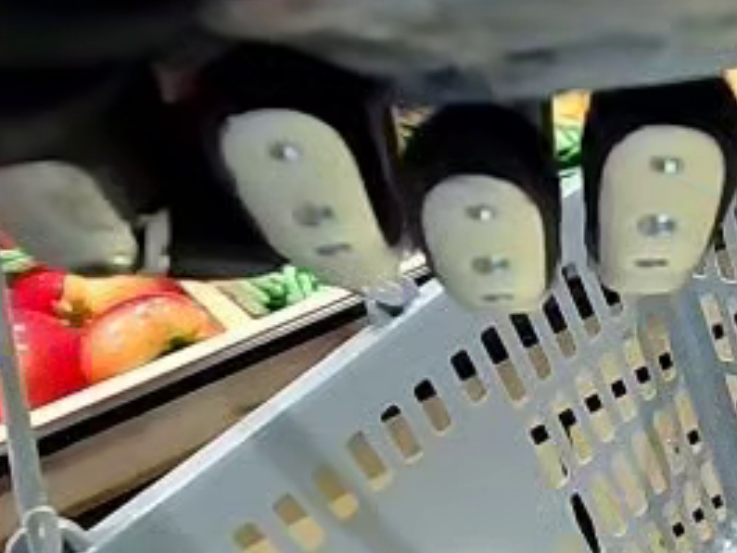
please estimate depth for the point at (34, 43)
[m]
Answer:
About 0.067 meters
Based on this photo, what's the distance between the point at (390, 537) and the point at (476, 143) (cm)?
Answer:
About 20.7 centimeters
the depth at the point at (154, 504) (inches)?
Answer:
About 9.0 inches
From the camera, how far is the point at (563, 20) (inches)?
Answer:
About 2.5 inches
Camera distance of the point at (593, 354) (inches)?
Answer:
About 11.2 inches
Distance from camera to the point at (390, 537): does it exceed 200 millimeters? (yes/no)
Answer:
Yes
